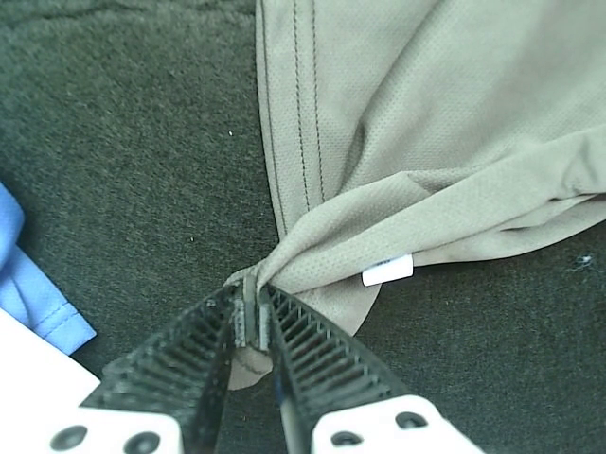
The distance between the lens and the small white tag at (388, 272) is 5.9 inches.
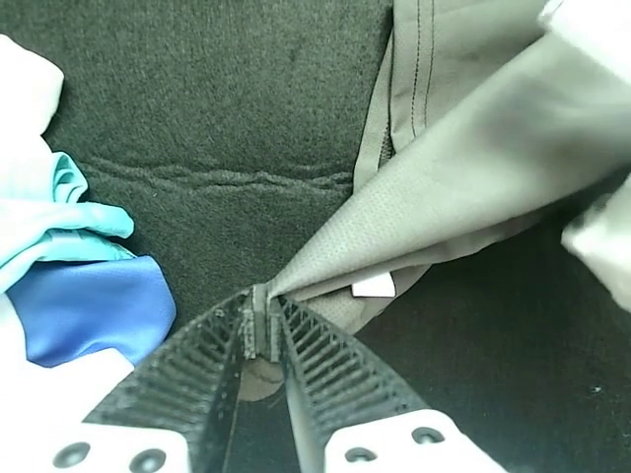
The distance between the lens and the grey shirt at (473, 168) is 6.3 inches.
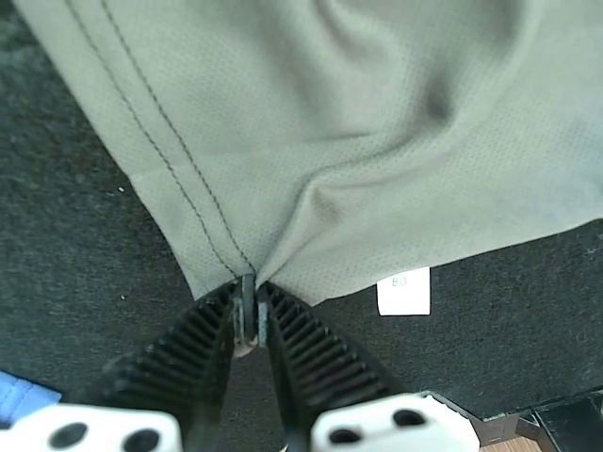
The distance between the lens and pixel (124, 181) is 5.4 inches.
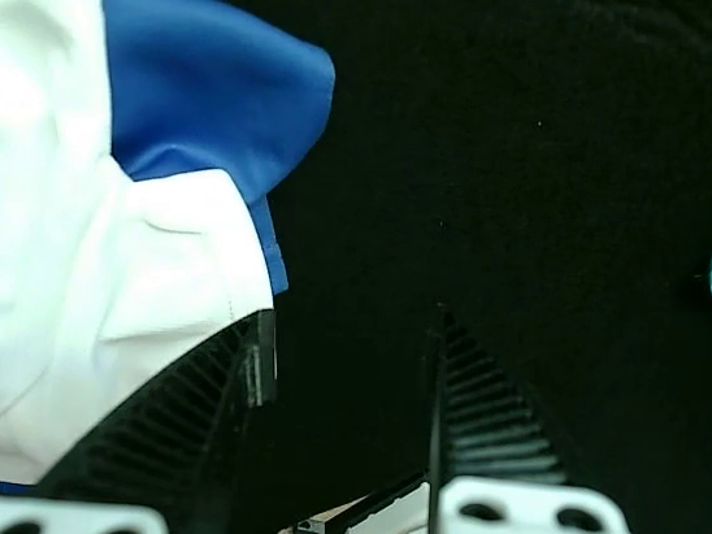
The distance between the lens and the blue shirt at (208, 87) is 6.4 inches.
